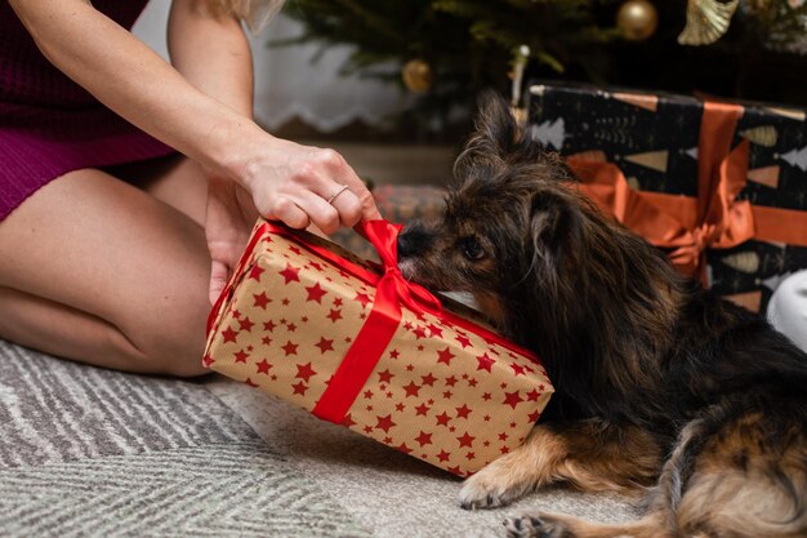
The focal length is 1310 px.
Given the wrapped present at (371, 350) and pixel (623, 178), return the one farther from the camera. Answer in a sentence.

Pixel (623, 178) is further away.

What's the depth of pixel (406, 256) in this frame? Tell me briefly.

Somewhere near 44.6 inches.

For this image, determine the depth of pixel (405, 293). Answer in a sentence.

It's 42.2 inches away.

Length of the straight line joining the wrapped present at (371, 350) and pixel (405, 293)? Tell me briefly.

Just about 2.3 inches.

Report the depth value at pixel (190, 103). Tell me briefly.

About 45.1 inches.

